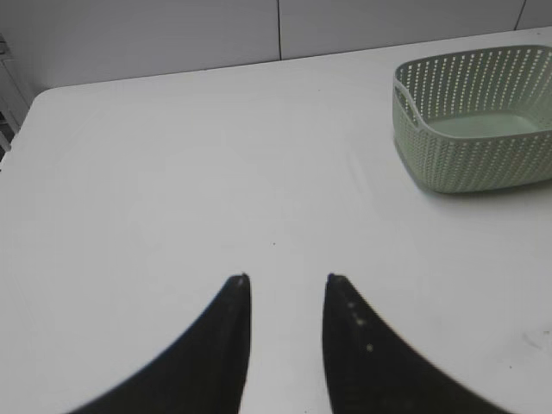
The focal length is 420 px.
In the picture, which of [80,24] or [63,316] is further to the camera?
[80,24]

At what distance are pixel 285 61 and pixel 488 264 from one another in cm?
43.7

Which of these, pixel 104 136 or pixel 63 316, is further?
pixel 104 136

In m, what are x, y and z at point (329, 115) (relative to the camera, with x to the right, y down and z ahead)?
(0.071, -0.103, 0.562)

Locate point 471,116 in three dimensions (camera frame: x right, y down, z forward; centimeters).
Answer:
(24.6, -9.7, 53.8)

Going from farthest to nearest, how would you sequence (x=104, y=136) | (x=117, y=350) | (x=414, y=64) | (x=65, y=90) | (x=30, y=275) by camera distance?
(x=65, y=90)
(x=104, y=136)
(x=414, y=64)
(x=30, y=275)
(x=117, y=350)

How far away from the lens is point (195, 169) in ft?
1.628

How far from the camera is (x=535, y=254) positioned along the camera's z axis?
0.395 metres

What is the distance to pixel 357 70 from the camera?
64.9 cm

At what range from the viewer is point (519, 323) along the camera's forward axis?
0.349 meters

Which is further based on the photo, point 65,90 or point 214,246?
point 65,90

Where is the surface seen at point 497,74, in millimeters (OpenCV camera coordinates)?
(262, -140, 507)

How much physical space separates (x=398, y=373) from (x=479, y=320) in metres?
0.322

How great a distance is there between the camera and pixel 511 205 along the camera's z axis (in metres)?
0.436

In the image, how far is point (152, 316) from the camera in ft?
1.188

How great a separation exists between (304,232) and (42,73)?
485 mm

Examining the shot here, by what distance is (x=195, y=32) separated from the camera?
0.633 meters

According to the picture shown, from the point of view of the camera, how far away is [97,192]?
0.473 m

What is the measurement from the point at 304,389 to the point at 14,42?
0.593m

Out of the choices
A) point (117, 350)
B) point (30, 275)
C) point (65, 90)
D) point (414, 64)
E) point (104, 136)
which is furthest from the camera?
point (65, 90)

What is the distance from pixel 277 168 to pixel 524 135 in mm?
246

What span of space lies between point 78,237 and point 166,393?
405mm

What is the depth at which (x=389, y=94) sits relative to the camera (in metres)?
0.591
